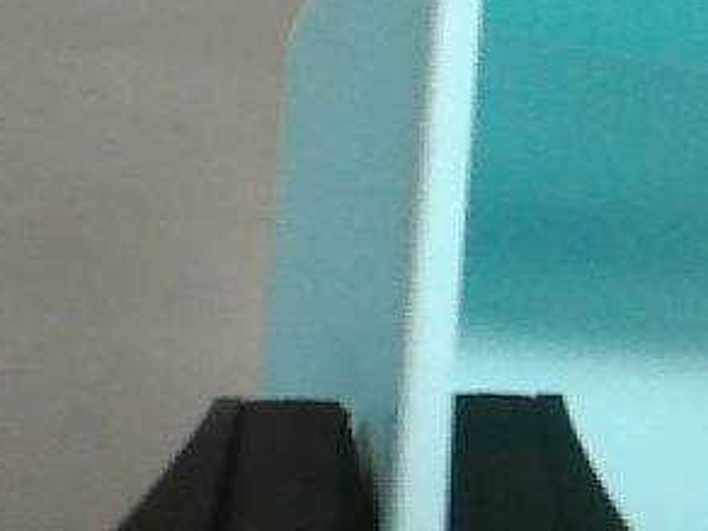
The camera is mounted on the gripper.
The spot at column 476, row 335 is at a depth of 22 cm.
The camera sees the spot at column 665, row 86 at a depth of 23 cm.
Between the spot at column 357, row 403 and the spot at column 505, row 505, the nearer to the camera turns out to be the spot at column 505, row 505.
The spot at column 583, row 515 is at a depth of 10 cm.
